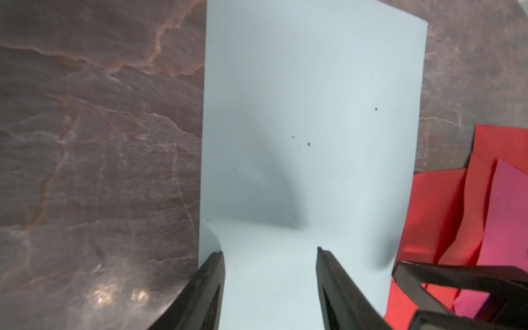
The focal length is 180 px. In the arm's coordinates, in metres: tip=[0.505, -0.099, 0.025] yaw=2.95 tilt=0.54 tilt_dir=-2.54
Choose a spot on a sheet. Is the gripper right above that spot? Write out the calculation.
Sheet: at (308, 114)
Where the gripper would land: (259, 253)
Gap right in the image ≈ 0.031 m
Gap up in the image ≈ 0.073 m
Image right, in the arm's axes = (cos(yaw), sin(yaw)) = (cos(2.95), sin(2.95)) = (-0.982, 0.190)
Image up, in the arm's axes = (-sin(yaw), cos(yaw)) = (-0.190, -0.982)
Move = gap right * image right + gap up * image up = 0.031 * (-0.982, 0.190) + 0.073 * (-0.190, -0.982) = (-0.044, -0.066) m
Target = tip + move = (0.505, -0.099) + (-0.044, -0.066) = (0.461, -0.165) m
Length of the move = sqrt((-0.044)^2 + (-0.066)^2) = 0.079 m
Lined up (within 0.02 m)? 0.079 >= 0.02, so no
